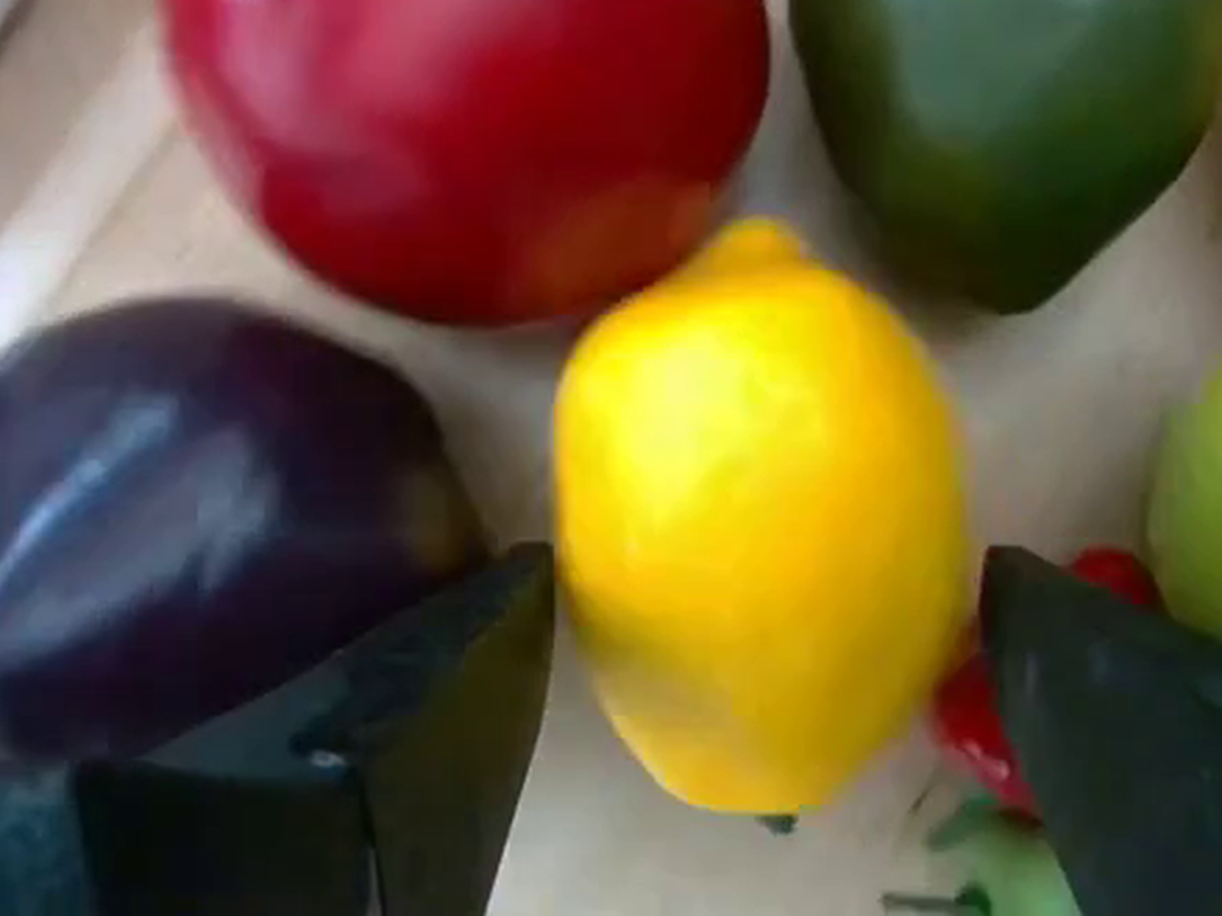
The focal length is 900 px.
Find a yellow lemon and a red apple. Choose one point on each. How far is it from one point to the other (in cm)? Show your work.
Yellow lemon: pixel (755, 555), depth ≈ 9.0 cm
Red apple: pixel (466, 96), depth ≈ 8.9 cm
Difference across the image ≈ 5.4 cm
Depth difference = 9.0 − 8.9 = 0.1 cm
Total distance = √(difference across the image² + depth difference²) = √(5.4² + 0.1²) = 5.4 cm
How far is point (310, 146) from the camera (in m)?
0.088
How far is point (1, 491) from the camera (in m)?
0.091
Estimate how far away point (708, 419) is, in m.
0.091
